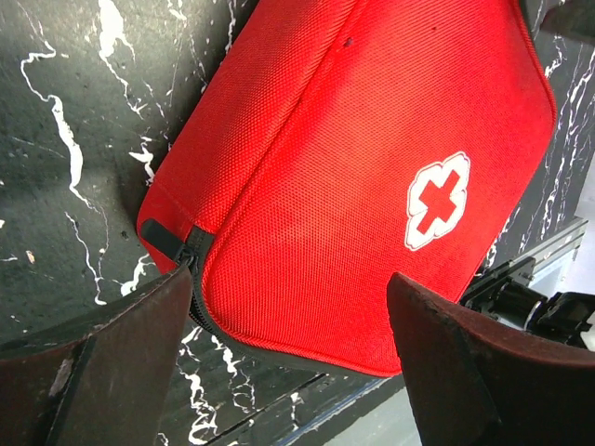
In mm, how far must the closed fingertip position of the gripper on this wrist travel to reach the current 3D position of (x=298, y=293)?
48

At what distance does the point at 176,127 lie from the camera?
0.224 meters

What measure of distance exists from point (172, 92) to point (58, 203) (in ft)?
0.298

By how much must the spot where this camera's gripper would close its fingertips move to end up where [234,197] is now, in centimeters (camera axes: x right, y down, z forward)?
(-2.3, -3.1, 1.5)

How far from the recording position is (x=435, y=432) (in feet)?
0.314

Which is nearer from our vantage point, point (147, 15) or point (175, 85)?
point (147, 15)

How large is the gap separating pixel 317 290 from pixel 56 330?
0.449ft

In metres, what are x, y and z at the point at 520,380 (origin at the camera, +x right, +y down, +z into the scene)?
(0.038, 0.026, 0.060)

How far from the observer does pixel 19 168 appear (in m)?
0.188

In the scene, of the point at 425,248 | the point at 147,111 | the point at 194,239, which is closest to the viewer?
the point at 194,239

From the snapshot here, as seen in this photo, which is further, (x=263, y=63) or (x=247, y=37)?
(x=247, y=37)

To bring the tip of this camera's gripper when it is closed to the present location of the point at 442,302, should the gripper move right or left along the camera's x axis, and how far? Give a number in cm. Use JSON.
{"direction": "right", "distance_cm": 4.4}

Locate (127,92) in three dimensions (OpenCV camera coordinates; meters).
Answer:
(-0.092, -0.075, 0.203)

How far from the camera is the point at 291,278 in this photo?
0.187 metres

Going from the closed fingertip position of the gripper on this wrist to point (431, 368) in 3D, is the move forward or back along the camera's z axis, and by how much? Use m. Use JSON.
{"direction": "back", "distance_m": 0.051}

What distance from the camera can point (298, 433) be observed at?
420 millimetres

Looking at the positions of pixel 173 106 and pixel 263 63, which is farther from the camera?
pixel 173 106

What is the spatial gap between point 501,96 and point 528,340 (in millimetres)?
202

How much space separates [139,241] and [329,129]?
0.477 ft

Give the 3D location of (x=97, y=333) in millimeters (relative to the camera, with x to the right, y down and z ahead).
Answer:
(-42, 23, 79)

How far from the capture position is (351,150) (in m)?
0.179

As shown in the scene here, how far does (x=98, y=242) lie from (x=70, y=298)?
0.132 ft

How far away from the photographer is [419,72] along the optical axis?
0.184 meters

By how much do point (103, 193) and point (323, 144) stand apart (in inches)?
5.31

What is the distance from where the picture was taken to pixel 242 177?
16.2 cm

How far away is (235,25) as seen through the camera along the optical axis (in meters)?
0.222

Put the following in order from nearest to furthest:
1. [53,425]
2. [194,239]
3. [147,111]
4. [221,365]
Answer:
[53,425] < [194,239] < [147,111] < [221,365]
